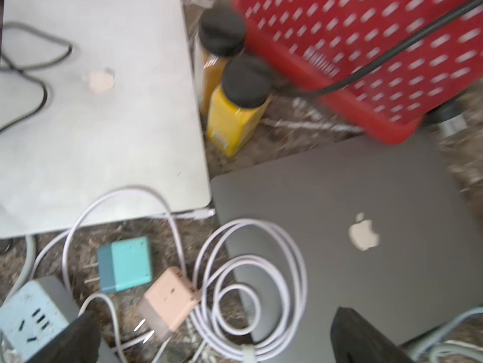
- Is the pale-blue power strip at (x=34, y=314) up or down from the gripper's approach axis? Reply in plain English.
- In the gripper's own frame, pointing straight at the pale-blue power strip at (x=34, y=314) requires the gripper to move down.
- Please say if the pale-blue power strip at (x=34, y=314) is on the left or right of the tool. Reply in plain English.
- The pale-blue power strip at (x=34, y=314) lies to the gripper's left.
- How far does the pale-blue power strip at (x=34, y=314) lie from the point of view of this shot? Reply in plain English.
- Looking through the camera, the pale-blue power strip at (x=34, y=314) is about 0.201m away.
